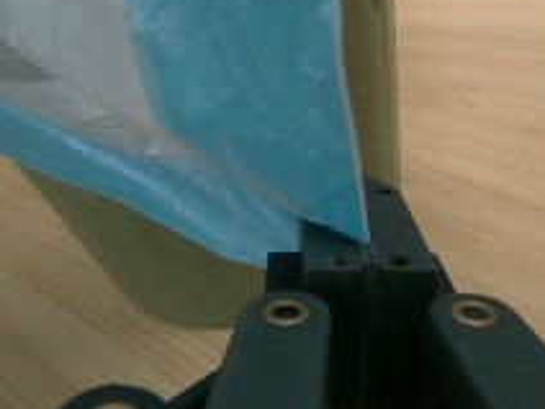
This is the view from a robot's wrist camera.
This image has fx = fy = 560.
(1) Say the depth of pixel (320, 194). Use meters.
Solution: 0.094 m.
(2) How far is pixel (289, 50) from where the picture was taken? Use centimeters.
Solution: 8.4 cm.
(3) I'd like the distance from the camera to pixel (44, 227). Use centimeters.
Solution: 35.7 cm.
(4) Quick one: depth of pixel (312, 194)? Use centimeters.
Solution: 9.4 cm.
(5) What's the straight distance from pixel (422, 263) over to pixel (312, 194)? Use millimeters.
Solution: 23 mm.
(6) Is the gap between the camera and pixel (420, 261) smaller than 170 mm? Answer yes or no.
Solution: Yes.
